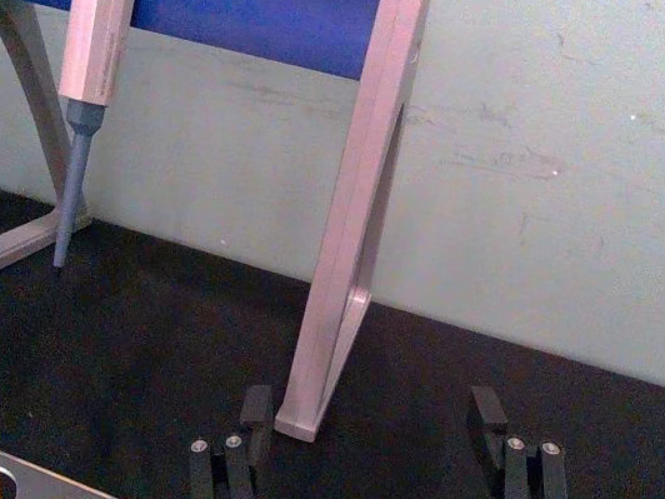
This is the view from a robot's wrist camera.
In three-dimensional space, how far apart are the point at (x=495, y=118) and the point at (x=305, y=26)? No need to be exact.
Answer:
~17 centimetres
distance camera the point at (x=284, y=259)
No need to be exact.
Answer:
~46 centimetres
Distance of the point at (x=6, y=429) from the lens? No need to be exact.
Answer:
~28 centimetres
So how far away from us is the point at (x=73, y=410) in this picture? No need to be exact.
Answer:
~30 centimetres
